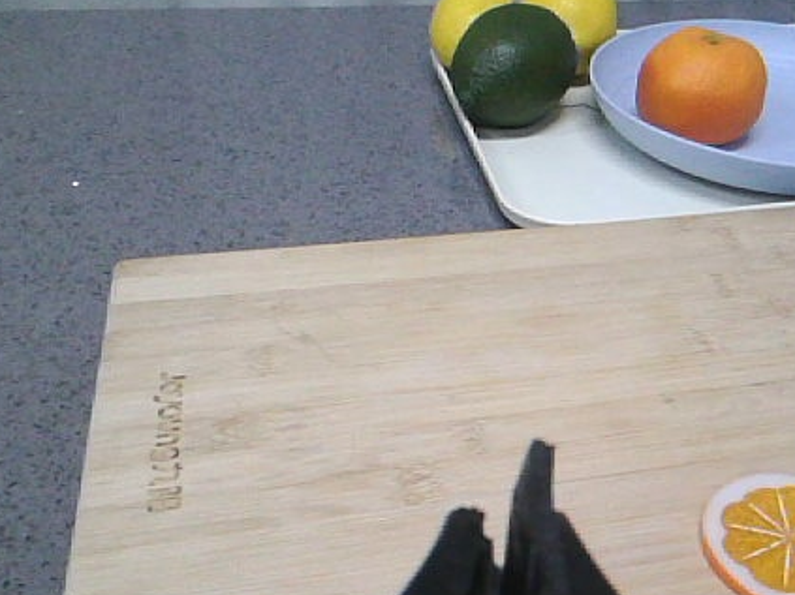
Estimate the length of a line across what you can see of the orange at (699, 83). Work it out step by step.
Physical span ≈ 7.2 cm
Endpoints: (641, 65), (763, 103)
Apparent span = √((763 − 641)² + (103 − 65)²) = 128 px
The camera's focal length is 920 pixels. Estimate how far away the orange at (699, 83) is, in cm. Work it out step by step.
Depth = focal length × physical span ÷ apparent span = 920 × 7.2 ÷ 128 = 51.8 cm
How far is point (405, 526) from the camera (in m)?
0.293
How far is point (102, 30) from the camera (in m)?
0.663
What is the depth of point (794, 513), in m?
0.302
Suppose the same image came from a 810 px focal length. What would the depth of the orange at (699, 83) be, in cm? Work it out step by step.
Depth = focal length × physical span ÷ apparent span = 810 × 7.2 ÷ 128 = 45.6 cm
